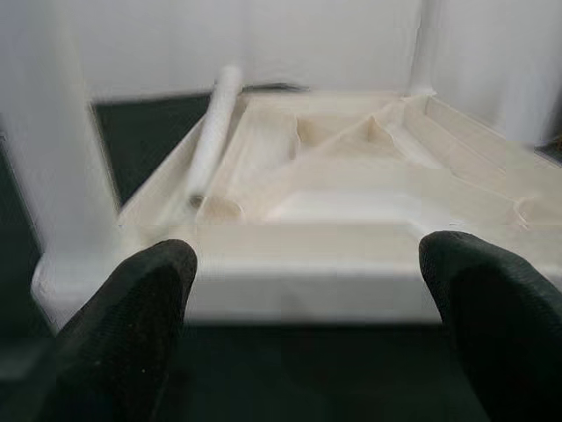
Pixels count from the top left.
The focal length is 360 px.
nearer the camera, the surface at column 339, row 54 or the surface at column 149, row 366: the surface at column 149, row 366
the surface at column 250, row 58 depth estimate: 85.8 centimeters
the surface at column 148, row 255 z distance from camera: 8.3 centimeters
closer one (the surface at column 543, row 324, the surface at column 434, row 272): the surface at column 543, row 324
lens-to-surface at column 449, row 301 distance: 8.5 centimeters
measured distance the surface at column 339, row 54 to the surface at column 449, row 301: 91.8 centimeters
